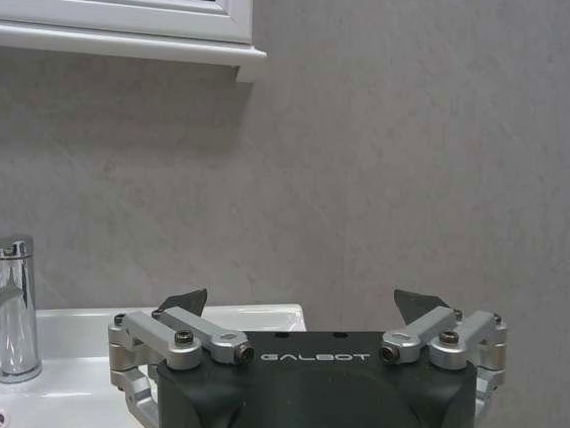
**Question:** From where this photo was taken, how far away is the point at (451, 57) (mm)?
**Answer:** 705 millimetres.

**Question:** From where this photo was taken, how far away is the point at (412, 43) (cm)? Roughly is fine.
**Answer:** 69 centimetres.

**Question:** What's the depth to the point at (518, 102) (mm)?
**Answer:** 740 millimetres.

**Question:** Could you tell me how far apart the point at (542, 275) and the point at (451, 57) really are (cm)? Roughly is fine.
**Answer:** 46 centimetres.

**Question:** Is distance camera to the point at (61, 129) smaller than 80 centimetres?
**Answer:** Yes.

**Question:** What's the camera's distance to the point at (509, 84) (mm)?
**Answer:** 734 millimetres.

